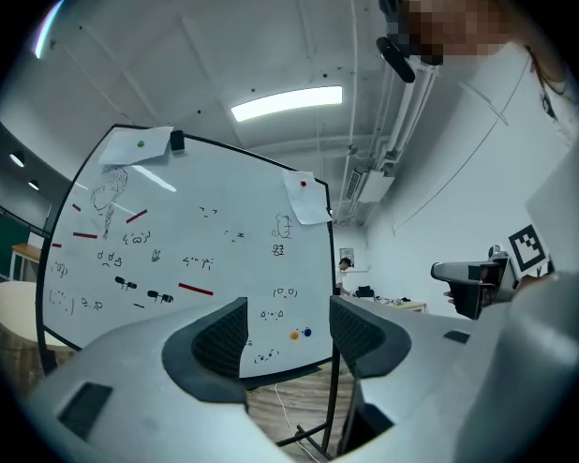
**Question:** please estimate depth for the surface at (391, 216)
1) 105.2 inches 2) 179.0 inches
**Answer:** 1

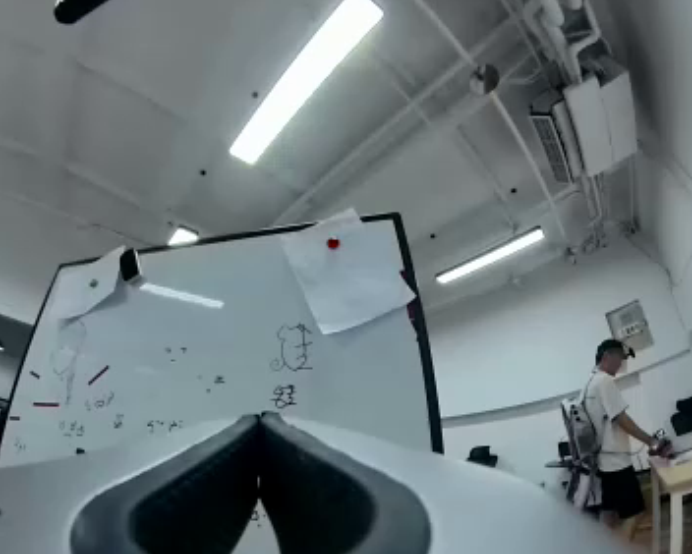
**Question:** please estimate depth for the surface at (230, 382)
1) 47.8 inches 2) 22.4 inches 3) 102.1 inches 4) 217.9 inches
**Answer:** 2

